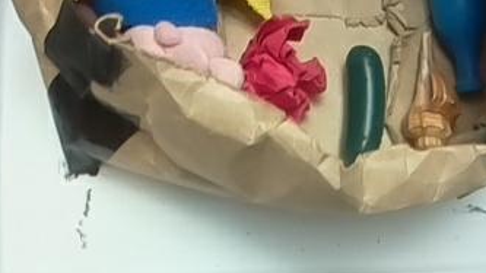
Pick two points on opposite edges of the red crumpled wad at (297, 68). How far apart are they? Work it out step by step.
True size ≈ 5.1 cm
Opposite edges: (251, 40), (326, 86)
Apparent size = √((326 - 251)² + (86 - 40)²) = 88 px
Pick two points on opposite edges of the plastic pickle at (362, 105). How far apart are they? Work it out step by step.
True size ≈ 2.2 cm
Opposite edges: (344, 105), (384, 106)
Apparent size = √((384 - 344)² + (106 - 105)²) = 40 px
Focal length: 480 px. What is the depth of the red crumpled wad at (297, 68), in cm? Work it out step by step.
Depth = focal length · true size / apparent size = 480 · 5.1 / 88 = 27.8 cm
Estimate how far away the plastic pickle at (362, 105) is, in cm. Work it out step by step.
Depth = focal length · true size / apparent size = 480 · 2.2 / 40 = 26.4 cm
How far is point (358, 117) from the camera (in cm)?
27.7
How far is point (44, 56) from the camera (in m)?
0.206
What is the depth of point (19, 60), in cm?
30.4
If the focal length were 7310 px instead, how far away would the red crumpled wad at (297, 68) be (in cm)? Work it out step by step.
Depth = focal length · true size / apparent size = 7310 · 5.1 / 88 = 423.6 cm
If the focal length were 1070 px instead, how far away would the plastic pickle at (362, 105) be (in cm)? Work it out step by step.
Depth = focal length · true size / apparent size = 1070 · 2.2 / 40 = 58.9 cm
